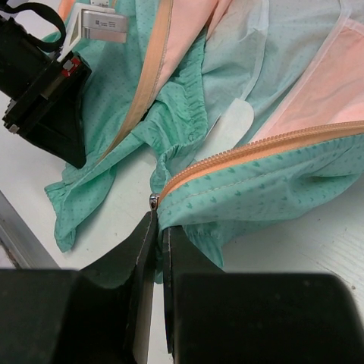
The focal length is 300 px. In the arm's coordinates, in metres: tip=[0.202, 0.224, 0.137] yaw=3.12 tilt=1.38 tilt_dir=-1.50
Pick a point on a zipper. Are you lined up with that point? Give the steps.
Zipper: pixel (273, 145)
Going straight down, the gripper lands at: (161, 219)
Offset right in the picture ≈ 0.060 m
Offset up in the picture ≈ 0.019 m
Picture right, in the arm's axes = (cos(yaw), sin(yaw)) = (cos(3.12), sin(3.12)) = (-1.000, 0.022)
Picture up, in the arm's axes = (-sin(yaw), cos(yaw)) = (-0.022, -1.000)
Move = offset right × picture right + offset up × picture up = 0.060 × (-1.000, 0.022) + 0.019 × (-0.022, -1.000) = (-0.060, -0.018) m
Goal = tip + move = (0.202, 0.224) + (-0.060, -0.018) = (0.142, 0.206) m
Distance to move = √((-0.060)² + (-0.018)²) = 0.063 m
Lined up (within 0.02 m)? 0.063 ≥ 0.02, so no
